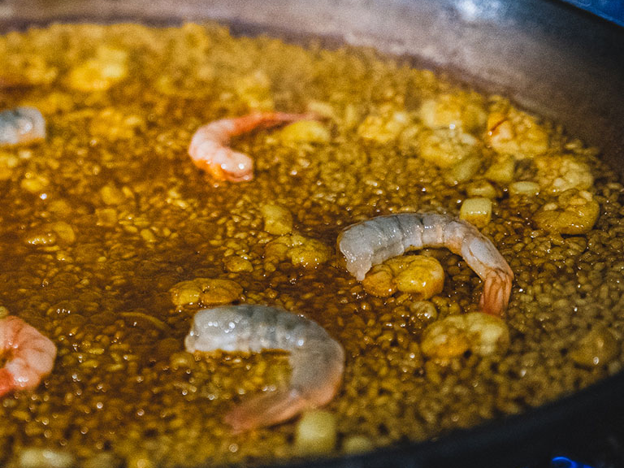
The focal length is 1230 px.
Operator: Determine whether point (53, 73) or point (225, 329) is closer to the camera.
Robot: Point (225, 329).
Operator: What distance is there between the pink shrimp tail near (223, 154) and point (53, 73)? A rough figure will do.
Robot: 123 millimeters.
Operator: What's the range from the camera to the pink shrimp tail near (223, 154)? A rough figure will do.
Robot: 570 millimeters.
Operator: Is the separation between point (178, 123) and the camera under 400 millimeters? (yes/no)
Robot: No.
Operator: What's the camera depth reading for point (306, 196)? A rough figure will do.
Robot: 562 millimeters.
Operator: Estimate the real-world distance between point (225, 329) and point (306, 196). A rough figure will do.
Robot: 105 millimeters.
